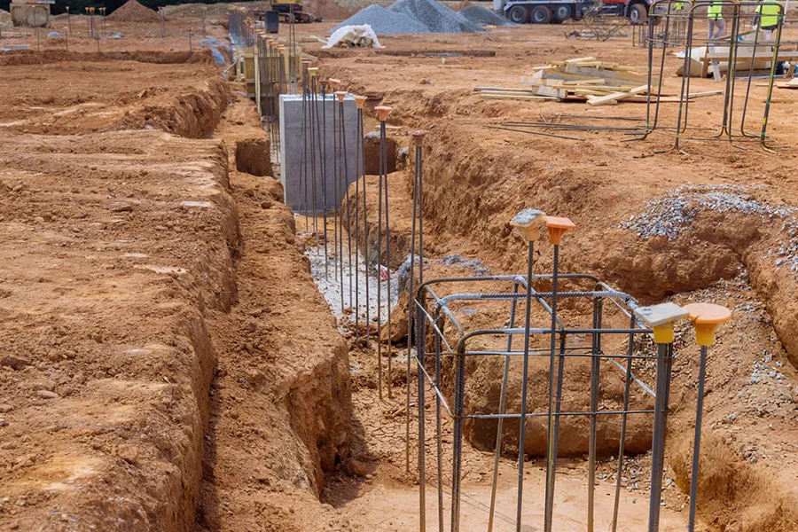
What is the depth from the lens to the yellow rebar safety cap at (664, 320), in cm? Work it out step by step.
Edges: (634, 312), (688, 312)
Real span parallel to the image plane ≈ 16.4 cm
Span in the image = 688 − 634 = 54 px
Focal length ≈ 840 px
Distance = focal length × real span / span in the image = 840 × 16.4 / 54 = 255.1 cm
